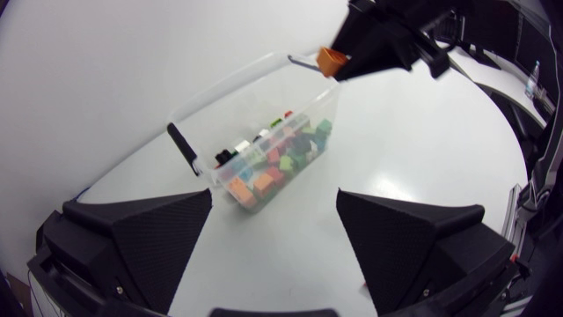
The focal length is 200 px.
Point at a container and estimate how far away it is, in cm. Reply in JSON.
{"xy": [259, 120], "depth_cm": 46.0}
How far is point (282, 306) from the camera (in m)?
0.234
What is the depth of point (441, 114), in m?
0.434
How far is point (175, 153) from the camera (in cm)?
50.4
